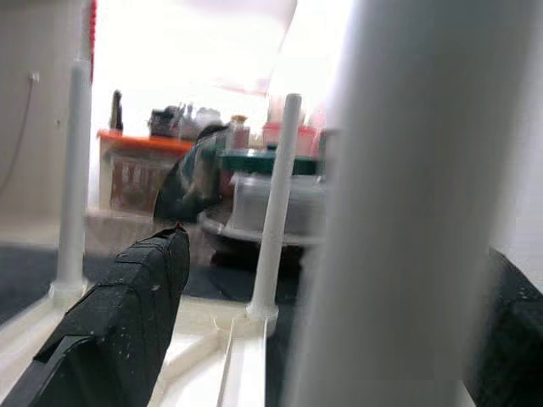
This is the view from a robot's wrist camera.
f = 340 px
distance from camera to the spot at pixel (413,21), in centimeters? 6.8 centimeters.
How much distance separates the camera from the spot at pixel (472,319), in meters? Approximately 0.064 meters.
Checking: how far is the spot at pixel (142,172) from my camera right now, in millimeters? It's 1095 millimeters away.
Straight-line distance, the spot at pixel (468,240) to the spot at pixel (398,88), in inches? About 1.2 inches.
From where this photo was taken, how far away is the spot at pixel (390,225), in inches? 2.5 inches from the camera.
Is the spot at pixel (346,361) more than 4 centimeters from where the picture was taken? Yep.
